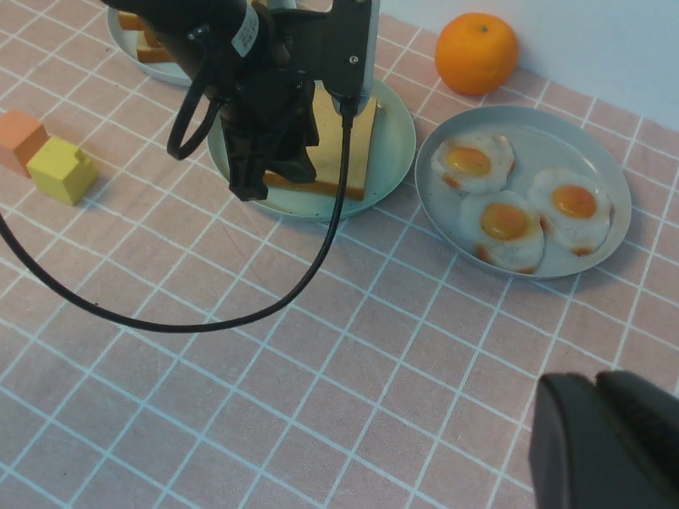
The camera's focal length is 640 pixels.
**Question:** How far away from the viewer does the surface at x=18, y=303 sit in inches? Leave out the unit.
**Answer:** 19

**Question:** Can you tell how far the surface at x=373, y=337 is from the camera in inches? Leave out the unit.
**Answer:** 19

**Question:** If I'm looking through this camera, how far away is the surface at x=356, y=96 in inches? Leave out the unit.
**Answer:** 16

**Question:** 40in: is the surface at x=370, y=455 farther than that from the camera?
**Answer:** No.

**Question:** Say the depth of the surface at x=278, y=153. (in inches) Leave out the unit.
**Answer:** 17

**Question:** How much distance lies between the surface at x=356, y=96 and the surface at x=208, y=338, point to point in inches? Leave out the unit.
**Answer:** 8

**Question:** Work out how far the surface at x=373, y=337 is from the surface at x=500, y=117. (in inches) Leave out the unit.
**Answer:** 10

